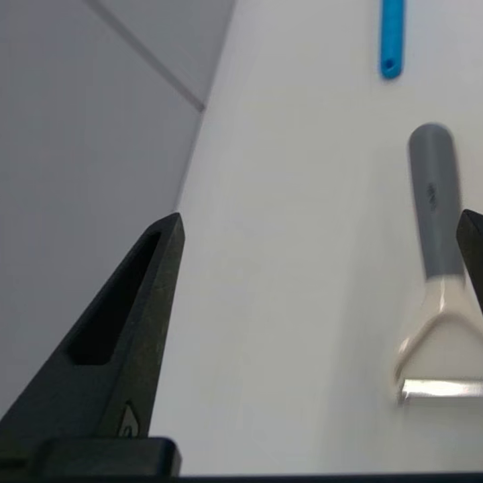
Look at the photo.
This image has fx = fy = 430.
Sorting the image centre and the peeler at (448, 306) by x ascending, which comes first, the object or the centre?

The centre

Should the camera swing left or right to carry the peeler away from the centre of the view?

Left

Is the horizontal gap from the grey handle to the right edge bigger than half the image width?

No

